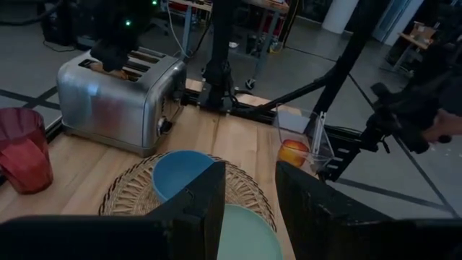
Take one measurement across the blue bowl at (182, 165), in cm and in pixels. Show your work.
True span: about 12.9 cm
Edge pixels: (153, 188), (197, 151)
Span in pixels = sqrt((197 - 153)^2 + (188 - 151)^2) = 57 px
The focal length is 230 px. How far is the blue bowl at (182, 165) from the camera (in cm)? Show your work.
Depth = focal length * true span / span in pixels = 230 * 12.9 / 57 = 52.1 cm
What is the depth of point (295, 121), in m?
0.83
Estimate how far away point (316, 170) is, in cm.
72.3
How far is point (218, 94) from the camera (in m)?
0.82
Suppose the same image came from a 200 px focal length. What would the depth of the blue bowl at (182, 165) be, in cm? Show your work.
Depth = focal length * true span / span in pixels = 200 * 12.9 / 57 = 45.3 cm
